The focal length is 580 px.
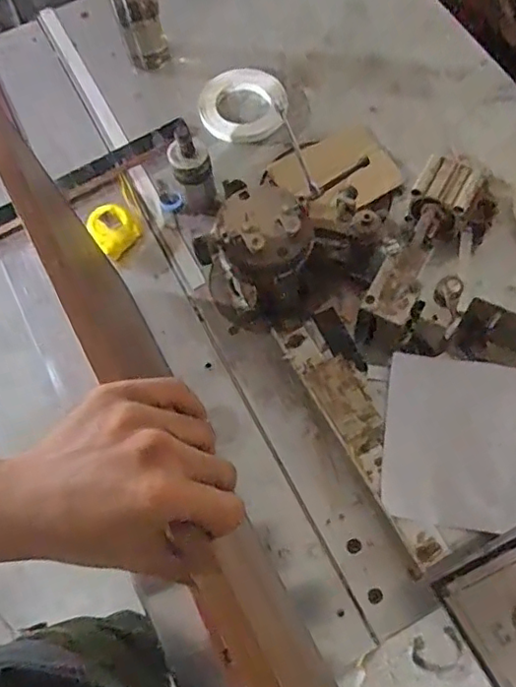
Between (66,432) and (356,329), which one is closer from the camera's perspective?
(66,432)

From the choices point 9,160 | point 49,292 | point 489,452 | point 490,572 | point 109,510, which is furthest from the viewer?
point 49,292

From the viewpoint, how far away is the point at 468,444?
737 mm

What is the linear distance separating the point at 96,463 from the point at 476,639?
402mm

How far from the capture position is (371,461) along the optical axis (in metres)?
0.709

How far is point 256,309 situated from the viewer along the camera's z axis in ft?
2.709

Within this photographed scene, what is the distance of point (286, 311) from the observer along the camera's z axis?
0.813 metres

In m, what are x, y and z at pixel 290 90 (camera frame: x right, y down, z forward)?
(0.056, -0.428, 1.003)

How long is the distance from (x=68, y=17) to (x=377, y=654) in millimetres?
1554

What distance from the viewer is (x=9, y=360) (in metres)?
1.931

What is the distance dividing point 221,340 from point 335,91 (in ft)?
1.667

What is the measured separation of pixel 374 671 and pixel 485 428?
3.084 ft

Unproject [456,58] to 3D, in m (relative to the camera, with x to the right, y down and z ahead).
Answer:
(0.338, -0.482, 0.994)

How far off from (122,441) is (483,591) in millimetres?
373

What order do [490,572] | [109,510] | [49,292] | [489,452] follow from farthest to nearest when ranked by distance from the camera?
[49,292], [489,452], [490,572], [109,510]

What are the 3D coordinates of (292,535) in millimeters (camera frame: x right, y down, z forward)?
(43, 236, 705)

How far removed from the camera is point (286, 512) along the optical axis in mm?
718

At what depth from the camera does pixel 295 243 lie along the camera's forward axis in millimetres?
708

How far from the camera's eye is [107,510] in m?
0.307

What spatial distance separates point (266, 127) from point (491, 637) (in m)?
0.775

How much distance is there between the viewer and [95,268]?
809 mm

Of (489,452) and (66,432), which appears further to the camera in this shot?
(489,452)

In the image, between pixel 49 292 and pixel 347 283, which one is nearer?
pixel 347 283
